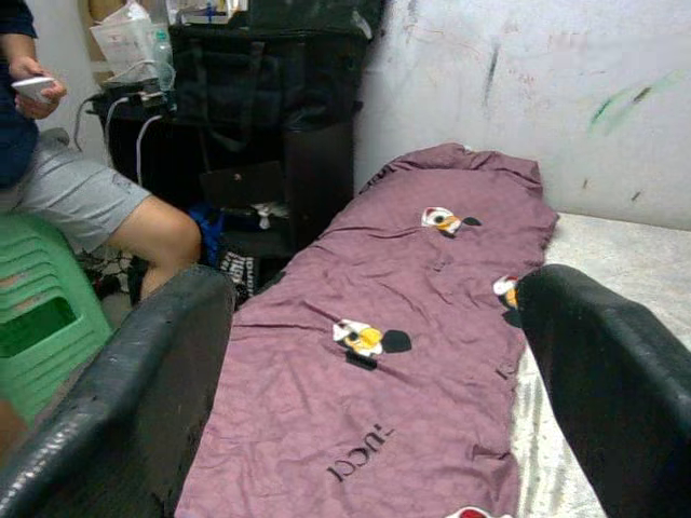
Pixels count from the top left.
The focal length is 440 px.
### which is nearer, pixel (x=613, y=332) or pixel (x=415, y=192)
Pixel (x=613, y=332)

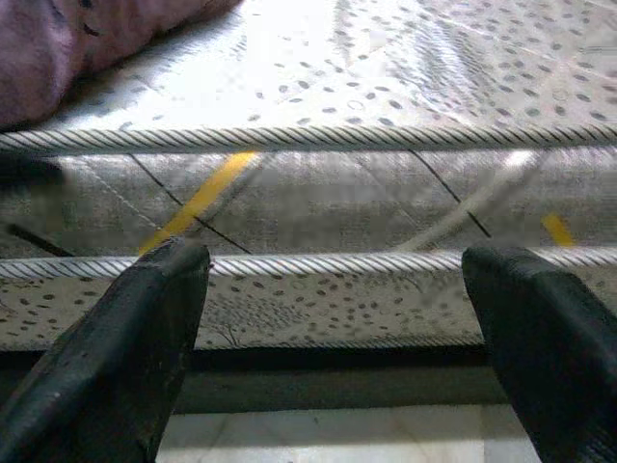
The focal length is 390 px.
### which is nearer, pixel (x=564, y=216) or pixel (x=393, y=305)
Pixel (x=564, y=216)

